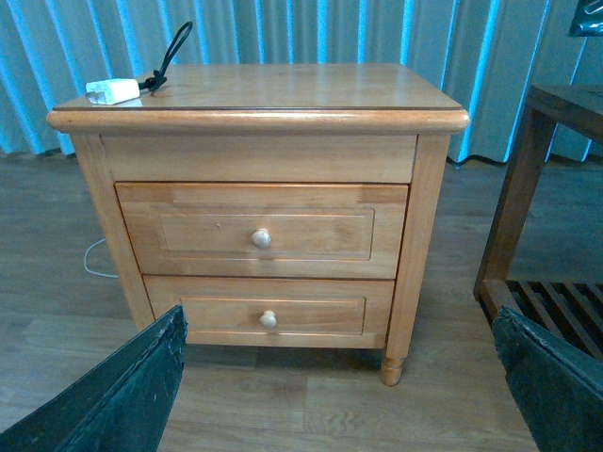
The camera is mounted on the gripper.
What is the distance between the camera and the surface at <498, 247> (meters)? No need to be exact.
0.80 m.
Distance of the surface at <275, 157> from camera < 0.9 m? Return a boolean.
True
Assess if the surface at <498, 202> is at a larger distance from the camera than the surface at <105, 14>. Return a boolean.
False
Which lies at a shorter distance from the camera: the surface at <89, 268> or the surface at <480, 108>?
The surface at <89, 268>.
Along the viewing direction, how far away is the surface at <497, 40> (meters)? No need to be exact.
1.38 m.
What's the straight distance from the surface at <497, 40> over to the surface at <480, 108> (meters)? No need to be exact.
0.25 m.
